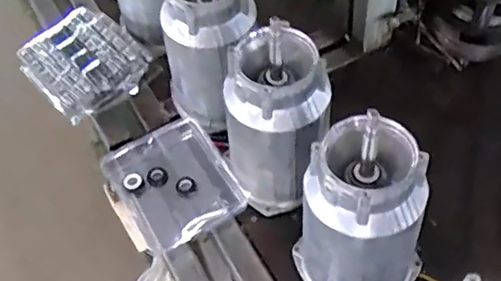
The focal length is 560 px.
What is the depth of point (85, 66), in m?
0.836
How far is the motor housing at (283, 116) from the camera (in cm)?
66.2
